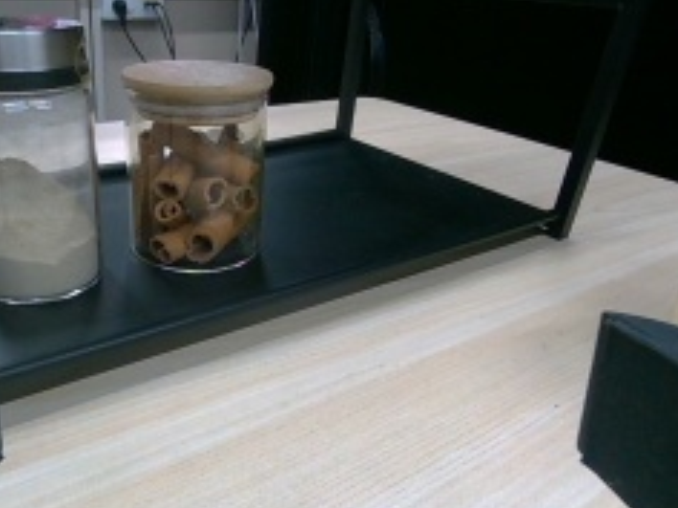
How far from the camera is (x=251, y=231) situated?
328 mm

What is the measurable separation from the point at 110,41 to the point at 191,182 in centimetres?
161.8

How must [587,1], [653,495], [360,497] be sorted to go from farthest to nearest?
[587,1]
[360,497]
[653,495]

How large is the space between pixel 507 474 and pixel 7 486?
0.550 feet

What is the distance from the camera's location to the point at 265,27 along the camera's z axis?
60.47 inches

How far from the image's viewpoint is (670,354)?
3.21 inches

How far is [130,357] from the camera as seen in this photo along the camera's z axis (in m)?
0.250

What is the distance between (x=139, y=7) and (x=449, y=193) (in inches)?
60.17

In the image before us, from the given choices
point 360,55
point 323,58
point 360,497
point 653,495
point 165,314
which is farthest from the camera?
point 323,58

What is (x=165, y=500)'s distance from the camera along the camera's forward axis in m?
0.186

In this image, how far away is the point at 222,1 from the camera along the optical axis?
6.135 ft

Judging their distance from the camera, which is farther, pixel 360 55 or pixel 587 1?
pixel 360 55

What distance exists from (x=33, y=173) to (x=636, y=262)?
1.201 feet

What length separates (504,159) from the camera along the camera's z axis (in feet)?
2.111

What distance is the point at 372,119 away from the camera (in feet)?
2.490

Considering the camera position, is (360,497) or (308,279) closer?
(360,497)

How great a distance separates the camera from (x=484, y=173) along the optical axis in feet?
1.915

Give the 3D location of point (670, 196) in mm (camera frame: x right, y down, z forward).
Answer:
(278, -47, 585)

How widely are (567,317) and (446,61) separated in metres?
0.994

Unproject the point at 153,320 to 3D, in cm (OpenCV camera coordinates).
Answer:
(-8.3, 2.9, 26.8)

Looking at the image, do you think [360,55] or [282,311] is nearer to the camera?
[282,311]

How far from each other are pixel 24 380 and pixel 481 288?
0.246m

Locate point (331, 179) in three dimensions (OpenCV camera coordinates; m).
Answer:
(-0.007, -0.057, 0.490)
